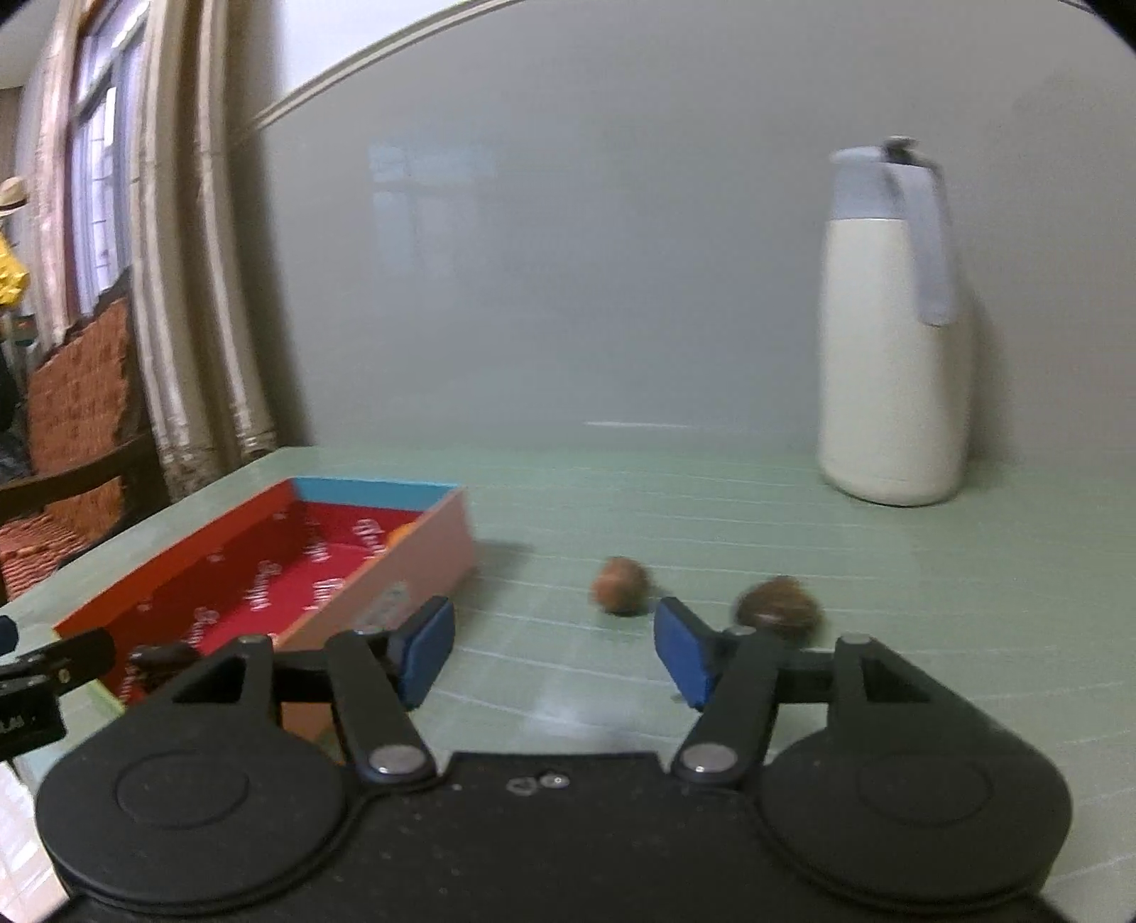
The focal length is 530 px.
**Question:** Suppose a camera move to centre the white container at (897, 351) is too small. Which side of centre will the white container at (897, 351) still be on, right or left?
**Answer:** right

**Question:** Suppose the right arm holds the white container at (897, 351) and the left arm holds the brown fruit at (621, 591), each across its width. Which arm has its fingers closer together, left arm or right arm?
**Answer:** left arm

